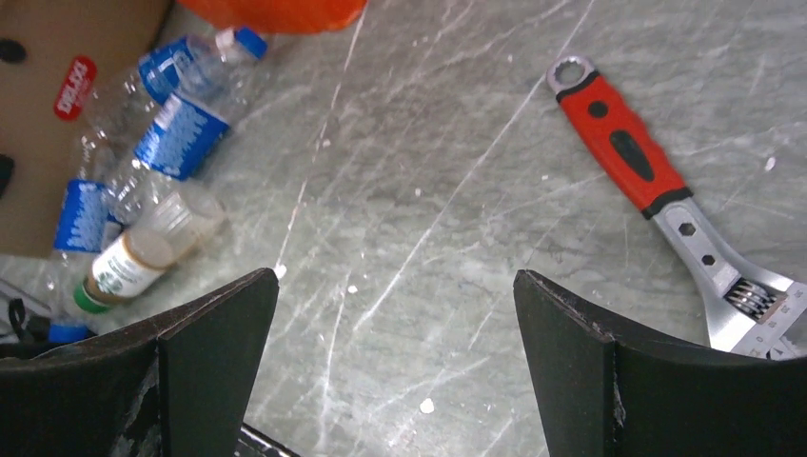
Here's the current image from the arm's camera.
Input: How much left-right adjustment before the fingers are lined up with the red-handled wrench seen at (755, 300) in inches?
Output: right by 7.6 inches
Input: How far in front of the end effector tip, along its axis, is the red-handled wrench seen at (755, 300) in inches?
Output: about 1.2 inches
